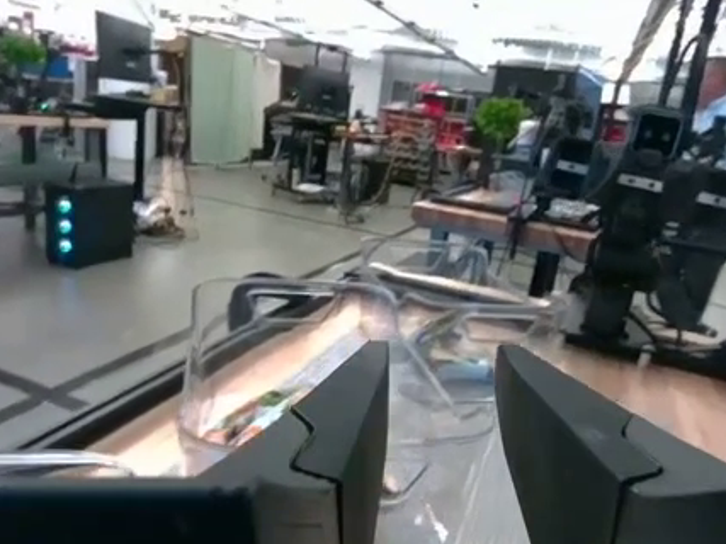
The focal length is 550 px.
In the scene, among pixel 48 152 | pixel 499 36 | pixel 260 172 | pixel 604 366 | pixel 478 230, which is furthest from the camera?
pixel 260 172

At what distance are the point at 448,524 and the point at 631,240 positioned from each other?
45.8 centimetres

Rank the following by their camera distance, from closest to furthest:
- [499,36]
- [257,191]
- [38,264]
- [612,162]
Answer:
[612,162] < [38,264] < [499,36] < [257,191]

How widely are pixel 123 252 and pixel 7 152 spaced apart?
3.236 ft

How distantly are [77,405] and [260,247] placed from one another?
2.51m

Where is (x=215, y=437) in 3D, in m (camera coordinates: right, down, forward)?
(-0.110, 0.124, 0.420)

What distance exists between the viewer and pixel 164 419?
45.5 centimetres

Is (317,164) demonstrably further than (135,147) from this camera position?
Yes

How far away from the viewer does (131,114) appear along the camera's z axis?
4.77 meters

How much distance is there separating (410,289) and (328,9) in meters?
6.05

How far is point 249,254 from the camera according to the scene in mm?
4369

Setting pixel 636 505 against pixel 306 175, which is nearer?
pixel 636 505

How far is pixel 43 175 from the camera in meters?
3.75

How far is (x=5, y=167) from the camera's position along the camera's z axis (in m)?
3.58

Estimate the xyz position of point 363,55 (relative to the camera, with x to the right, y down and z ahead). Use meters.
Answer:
(0.009, -2.421, 6.173)

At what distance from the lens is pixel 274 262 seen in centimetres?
420.0

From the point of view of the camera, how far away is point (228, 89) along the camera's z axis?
250.56 inches

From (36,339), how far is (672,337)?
2761 mm

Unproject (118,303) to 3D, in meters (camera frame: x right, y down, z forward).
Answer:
(-1.379, 0.178, 3.210)

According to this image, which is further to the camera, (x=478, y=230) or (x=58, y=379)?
(x=58, y=379)

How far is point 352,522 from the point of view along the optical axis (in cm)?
6.5

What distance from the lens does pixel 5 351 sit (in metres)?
2.52

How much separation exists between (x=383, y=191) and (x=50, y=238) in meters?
3.25
